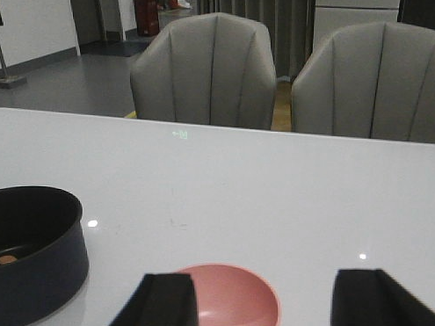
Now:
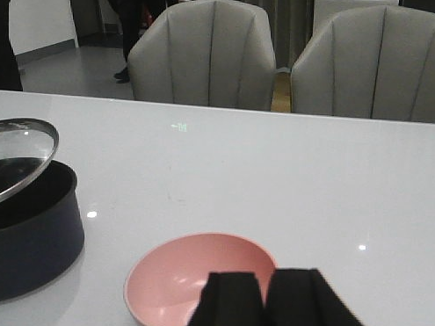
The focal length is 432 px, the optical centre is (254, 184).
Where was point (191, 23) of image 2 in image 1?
[192, 39]
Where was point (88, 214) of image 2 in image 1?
[91, 241]
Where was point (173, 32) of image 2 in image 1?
[175, 48]
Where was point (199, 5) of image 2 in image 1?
[200, 20]
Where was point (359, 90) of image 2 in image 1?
[359, 106]
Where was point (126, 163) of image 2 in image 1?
[128, 185]
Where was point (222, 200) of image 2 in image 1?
[224, 225]
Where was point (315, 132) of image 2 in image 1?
[316, 152]
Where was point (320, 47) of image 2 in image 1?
[320, 64]
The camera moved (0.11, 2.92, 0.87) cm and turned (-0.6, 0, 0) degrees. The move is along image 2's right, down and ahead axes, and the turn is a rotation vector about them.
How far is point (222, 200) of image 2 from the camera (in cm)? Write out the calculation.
Match in image 1: (224, 225)
Lens distortion: small
Without the rotation = (224, 225) rotated by (0.6, 0, 0) degrees = (224, 220)
Shift in y = 220 - 200 = 20 px
Pixels from centre = 220 - 184 = 36 px
Depth = (focal length * move down - pixels from centre * move ahead) / shift = (432 * 2.92 - 36 * 0.87) / 20 = (1261.44 - 31.32) / 20 = 1230.12 / 20 = 61.5 cm
